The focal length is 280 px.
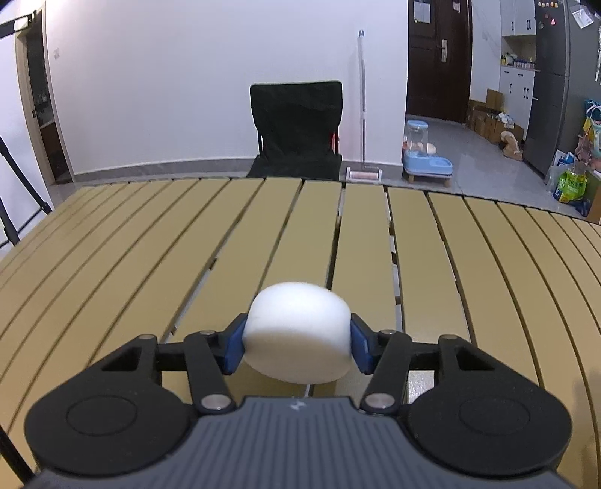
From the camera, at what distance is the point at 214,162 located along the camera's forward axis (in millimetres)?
1730

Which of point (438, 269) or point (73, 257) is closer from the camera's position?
point (438, 269)

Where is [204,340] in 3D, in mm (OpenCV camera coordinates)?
(-34, 32, 94)

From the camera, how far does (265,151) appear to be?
43.54 inches

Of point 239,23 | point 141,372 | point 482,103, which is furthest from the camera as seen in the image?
point 482,103

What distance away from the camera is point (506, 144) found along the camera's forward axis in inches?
85.19

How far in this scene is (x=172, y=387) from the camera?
0.163 meters

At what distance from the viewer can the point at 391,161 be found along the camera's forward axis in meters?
1.498

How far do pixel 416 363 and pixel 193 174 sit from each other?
1.968 meters

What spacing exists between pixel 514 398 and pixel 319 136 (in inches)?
43.60

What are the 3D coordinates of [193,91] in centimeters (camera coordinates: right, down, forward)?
(-65.4, -98.3, 143.9)

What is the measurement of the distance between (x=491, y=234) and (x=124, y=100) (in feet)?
7.283

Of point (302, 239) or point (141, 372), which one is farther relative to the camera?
point (302, 239)

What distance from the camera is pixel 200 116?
1.536 metres

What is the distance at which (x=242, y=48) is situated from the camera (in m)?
1.239

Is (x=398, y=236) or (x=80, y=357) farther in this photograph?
(x=398, y=236)

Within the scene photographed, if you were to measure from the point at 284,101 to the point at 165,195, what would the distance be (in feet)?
2.545

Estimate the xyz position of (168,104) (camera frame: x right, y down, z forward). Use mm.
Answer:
(-858, -964, 1511)

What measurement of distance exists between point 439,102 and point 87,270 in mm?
3969

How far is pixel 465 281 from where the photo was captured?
228 mm

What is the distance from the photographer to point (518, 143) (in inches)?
85.02

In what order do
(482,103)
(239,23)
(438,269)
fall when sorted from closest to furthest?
(438,269) < (239,23) < (482,103)

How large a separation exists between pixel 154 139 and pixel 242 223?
1835 mm
